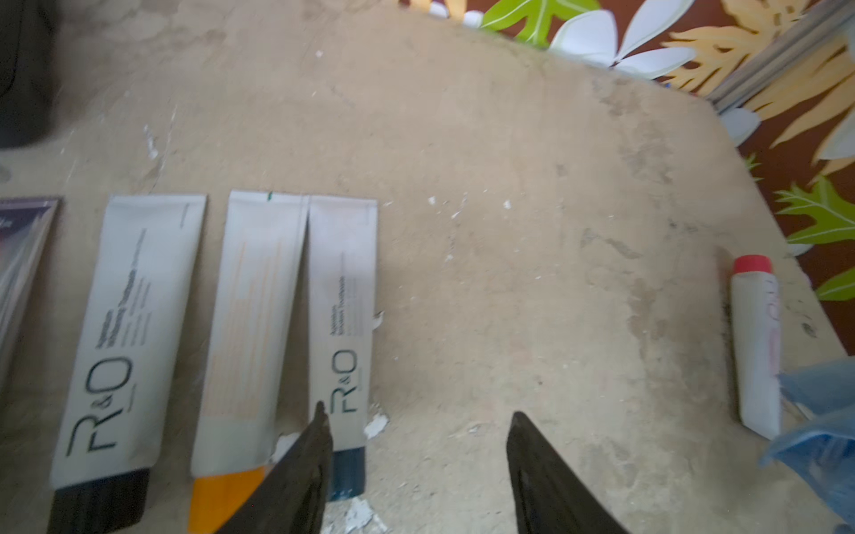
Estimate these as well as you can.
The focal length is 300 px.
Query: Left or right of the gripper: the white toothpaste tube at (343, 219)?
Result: Looks like left.
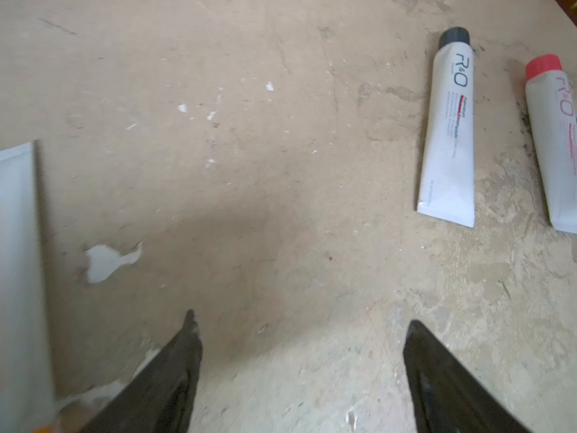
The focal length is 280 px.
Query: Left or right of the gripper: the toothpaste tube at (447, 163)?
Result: Looks like right.
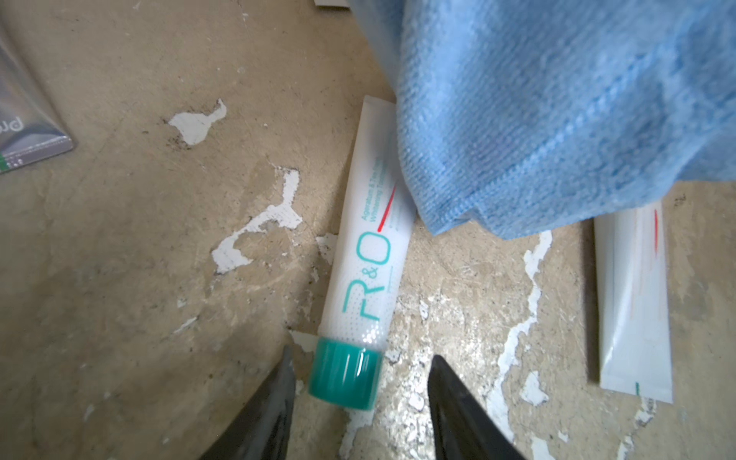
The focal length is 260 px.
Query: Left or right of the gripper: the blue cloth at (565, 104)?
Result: Looks like right.
